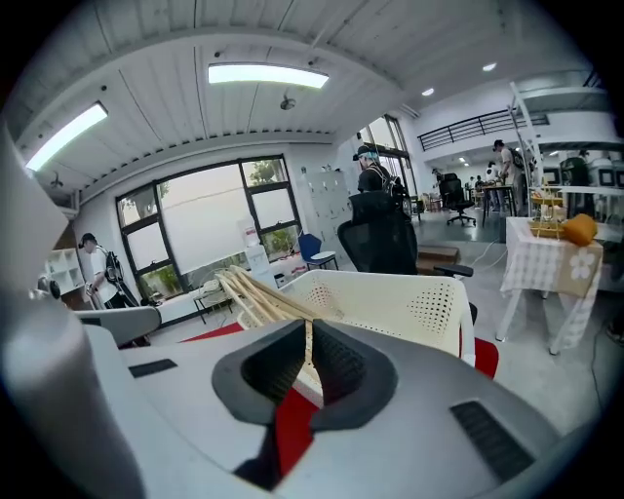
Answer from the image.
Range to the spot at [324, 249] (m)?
2.700
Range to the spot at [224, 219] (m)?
2.600
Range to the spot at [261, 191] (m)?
2.860
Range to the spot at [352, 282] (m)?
0.350
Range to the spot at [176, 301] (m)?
1.988
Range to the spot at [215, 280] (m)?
2.114
